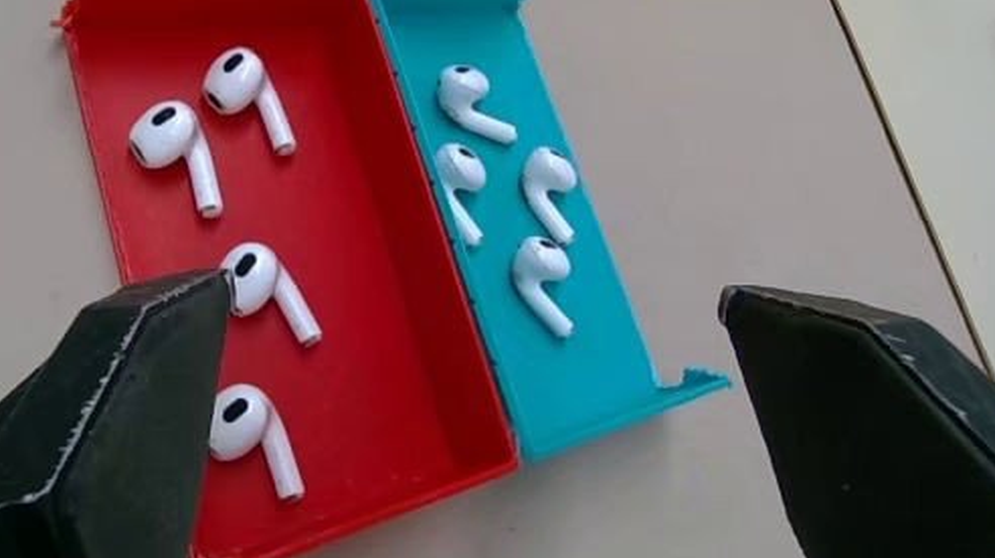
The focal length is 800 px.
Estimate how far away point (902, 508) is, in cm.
7.0
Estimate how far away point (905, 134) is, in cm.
35.0
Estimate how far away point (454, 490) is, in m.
0.180
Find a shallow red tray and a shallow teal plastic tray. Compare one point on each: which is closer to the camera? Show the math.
Shallow red tray: at (389, 405), depth: about 20.9 cm
Shallow teal plastic tray: at (447, 1), depth: about 25.8 cm
Depths: 20.9 < 25.8
Answer: shallow red tray
